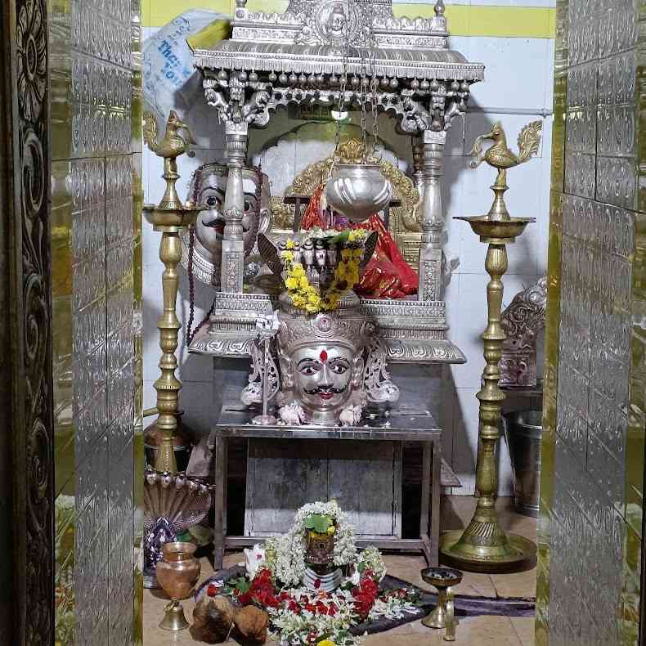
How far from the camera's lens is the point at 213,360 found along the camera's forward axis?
5910 millimetres

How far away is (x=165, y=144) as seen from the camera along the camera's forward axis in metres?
5.77

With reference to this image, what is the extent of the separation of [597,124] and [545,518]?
109cm

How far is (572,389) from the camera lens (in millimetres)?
2568

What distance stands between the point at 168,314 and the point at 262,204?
986mm

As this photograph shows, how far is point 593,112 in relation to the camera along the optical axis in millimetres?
2383

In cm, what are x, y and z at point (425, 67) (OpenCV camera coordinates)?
(54, -135, 580)

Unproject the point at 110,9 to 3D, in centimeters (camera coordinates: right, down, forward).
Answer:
(-47, -70, 245)

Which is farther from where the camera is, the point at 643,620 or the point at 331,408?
the point at 331,408

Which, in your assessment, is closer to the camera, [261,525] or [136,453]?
[136,453]

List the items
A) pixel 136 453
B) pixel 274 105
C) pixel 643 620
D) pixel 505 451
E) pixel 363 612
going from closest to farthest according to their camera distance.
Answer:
1. pixel 643 620
2. pixel 136 453
3. pixel 363 612
4. pixel 274 105
5. pixel 505 451

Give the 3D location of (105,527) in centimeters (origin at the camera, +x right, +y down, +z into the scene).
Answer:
(-50, 47, 252)

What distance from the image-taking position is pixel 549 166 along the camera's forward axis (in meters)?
6.85

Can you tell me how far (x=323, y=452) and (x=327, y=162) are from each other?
190 cm

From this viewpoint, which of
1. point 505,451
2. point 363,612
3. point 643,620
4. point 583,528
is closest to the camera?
point 643,620

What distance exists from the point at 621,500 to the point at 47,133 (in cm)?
127

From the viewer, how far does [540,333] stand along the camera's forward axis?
6.71m

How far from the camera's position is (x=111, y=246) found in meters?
2.52

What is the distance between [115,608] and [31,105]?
4.58 feet

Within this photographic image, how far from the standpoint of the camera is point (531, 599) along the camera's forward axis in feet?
17.3

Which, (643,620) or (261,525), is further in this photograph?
(261,525)

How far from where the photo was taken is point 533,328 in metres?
6.54

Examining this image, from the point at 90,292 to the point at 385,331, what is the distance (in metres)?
3.72
